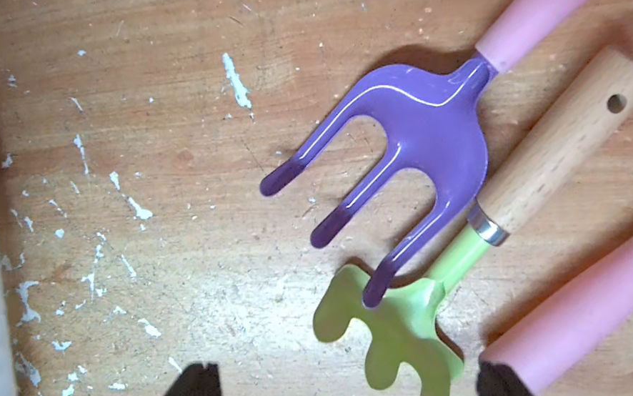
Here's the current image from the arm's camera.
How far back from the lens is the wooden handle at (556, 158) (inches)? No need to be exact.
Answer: around 7 in
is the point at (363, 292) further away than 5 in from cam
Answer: yes
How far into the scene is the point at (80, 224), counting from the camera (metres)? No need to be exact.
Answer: around 0.29 m
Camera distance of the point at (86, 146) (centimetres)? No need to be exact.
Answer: around 28 cm
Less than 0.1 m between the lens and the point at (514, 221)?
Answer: no
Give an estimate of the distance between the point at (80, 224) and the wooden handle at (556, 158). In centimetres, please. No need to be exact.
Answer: around 26 cm
